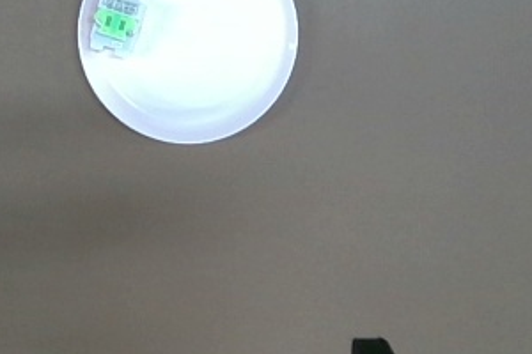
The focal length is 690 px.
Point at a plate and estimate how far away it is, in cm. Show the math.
Position in the image: (210, 64)
Edges: (78, 33), (297, 33)
Span in pixels = 297 - 78 = 219 px
Physical span: about 18.4 cm
Depth = focal length * physical span / span in pixels = 690 * 18.4 / 219 = 58.0 cm
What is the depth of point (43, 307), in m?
0.626
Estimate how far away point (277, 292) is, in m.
0.620
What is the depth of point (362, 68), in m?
0.592
